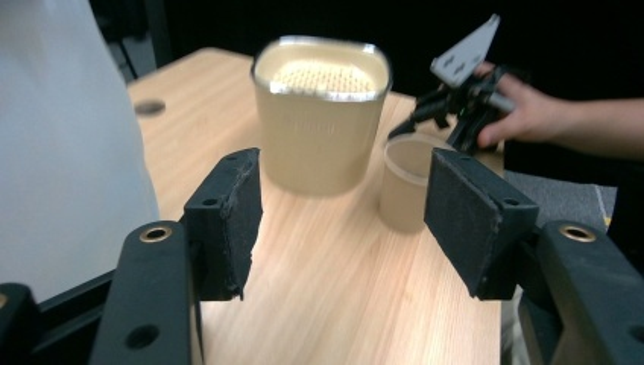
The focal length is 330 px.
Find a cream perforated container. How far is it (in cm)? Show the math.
Location: (321, 76)
Edge pixels: (308, 194), (325, 38)
Apparent span = sqrt((325 - 308)^2 + (194 - 38)^2) = 157 px
True span ≈ 19.3 cm
Distance = focal length * true span / apparent span = 330 * 19.3 / 157 = 40.6 cm
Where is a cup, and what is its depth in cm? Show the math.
Location: (407, 148)
Edge pixels: (391, 226), (422, 134)
Apparent span = sqrt((422 - 391)^2 + (226 - 134)^2) = 97 px
True span ≈ 10.2 cm
Distance = focal length * true span / apparent span = 330 * 10.2 / 97 = 34.7 cm
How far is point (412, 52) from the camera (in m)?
1.024
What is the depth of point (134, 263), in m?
0.062
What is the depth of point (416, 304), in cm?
29.1
